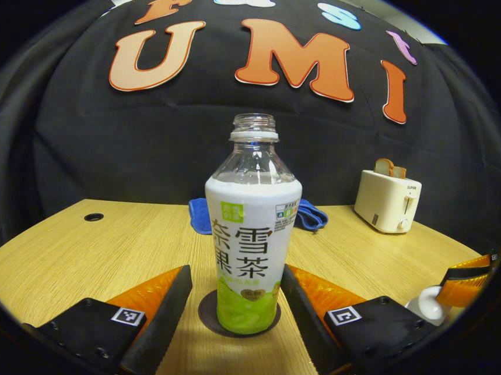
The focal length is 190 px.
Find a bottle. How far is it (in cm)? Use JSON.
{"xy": [252, 250], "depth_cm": 9.8}
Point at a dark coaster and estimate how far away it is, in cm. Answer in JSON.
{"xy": [207, 317], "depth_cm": 14.5}
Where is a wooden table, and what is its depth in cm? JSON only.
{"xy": [106, 250], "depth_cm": 25.2}
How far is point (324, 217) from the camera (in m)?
0.389
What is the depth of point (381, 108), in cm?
43.7
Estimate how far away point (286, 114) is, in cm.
43.1
